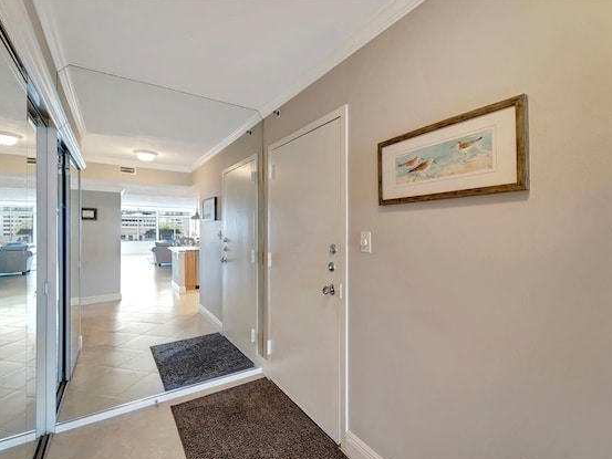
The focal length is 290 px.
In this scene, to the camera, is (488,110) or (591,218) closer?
(591,218)

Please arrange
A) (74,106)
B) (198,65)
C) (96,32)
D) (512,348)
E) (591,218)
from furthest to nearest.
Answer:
(74,106), (198,65), (96,32), (512,348), (591,218)

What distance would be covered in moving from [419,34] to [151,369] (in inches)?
123

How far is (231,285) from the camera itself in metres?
3.21

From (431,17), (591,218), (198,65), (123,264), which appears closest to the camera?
(591,218)

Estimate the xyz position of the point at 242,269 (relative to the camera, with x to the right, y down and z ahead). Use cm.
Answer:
(-66, 42, 298)

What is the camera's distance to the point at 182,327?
3.47m

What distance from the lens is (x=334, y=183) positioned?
1796 mm

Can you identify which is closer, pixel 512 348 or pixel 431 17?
pixel 512 348

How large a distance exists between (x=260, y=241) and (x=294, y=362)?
1.09m

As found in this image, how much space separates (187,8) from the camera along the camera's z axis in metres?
1.43

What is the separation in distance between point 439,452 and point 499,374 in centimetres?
49

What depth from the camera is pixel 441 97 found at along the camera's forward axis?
1.24m

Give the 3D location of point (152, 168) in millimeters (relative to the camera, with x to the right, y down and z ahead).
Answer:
(-2361, -930, 4348)

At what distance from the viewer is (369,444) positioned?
157 cm

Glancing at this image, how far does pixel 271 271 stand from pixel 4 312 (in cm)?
164

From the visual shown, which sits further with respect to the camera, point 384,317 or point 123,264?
point 123,264

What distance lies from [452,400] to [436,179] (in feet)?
3.06

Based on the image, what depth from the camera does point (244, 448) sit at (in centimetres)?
170

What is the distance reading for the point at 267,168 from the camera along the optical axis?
2566 millimetres

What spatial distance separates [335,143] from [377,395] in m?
1.45

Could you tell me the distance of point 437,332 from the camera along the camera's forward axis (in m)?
1.26

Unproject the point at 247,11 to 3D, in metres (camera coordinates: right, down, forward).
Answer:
(-0.30, -1.10, 1.46)
